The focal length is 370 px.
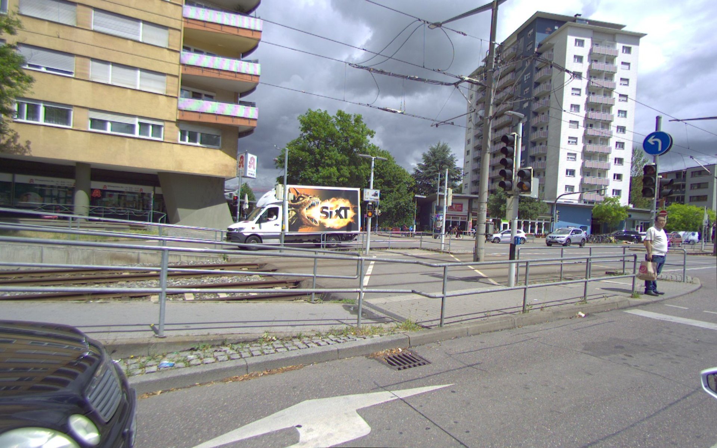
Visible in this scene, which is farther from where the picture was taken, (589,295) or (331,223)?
(331,223)

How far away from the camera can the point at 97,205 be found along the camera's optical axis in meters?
24.9

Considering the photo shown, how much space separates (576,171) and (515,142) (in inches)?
2626

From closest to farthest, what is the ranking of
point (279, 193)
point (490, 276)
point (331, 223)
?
point (490, 276) < point (279, 193) < point (331, 223)

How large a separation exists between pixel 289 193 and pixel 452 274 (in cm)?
820

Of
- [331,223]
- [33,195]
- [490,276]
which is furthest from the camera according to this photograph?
[33,195]

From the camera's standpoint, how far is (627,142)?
67096 millimetres

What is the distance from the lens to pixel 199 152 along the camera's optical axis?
23.8 meters

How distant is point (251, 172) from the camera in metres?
24.6

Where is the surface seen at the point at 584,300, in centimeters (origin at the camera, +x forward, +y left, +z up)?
(676, -411, -130)

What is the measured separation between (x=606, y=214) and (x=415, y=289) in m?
50.5

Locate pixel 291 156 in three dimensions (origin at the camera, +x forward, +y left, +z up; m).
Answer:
(31.19, 5.90, 5.68)

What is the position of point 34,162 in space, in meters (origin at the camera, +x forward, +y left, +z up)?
(22.98, 20.42, 3.86)

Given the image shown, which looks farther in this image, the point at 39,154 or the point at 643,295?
the point at 39,154

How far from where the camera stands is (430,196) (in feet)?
204

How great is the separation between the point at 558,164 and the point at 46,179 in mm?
69408

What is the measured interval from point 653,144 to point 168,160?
78.5 feet

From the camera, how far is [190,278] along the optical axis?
29.4 ft

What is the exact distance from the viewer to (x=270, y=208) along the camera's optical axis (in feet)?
59.4

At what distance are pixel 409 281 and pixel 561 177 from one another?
219ft

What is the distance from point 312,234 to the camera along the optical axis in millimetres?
19748

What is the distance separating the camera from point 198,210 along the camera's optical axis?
24981 millimetres

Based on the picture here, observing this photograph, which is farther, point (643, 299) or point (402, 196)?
point (402, 196)
